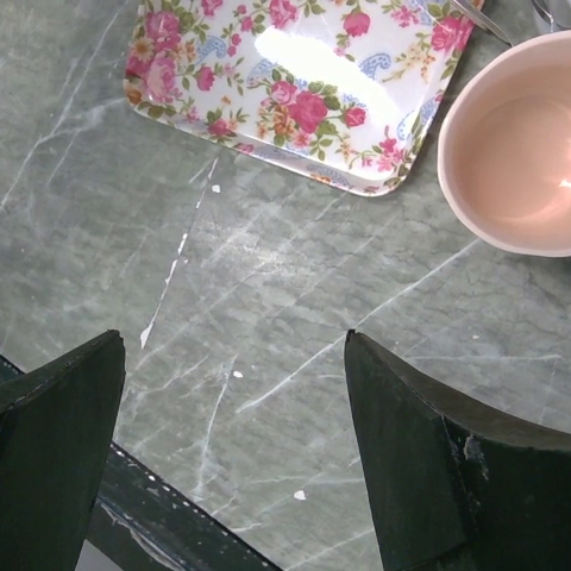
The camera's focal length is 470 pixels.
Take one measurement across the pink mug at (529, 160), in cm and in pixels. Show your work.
Actual size ≈ 8.6 cm
Edge pixels: (529, 39), (529, 255)
Size in pixels = 255 - 39 = 216 px
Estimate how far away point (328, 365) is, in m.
0.335
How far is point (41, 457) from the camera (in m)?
0.091
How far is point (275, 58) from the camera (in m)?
0.305
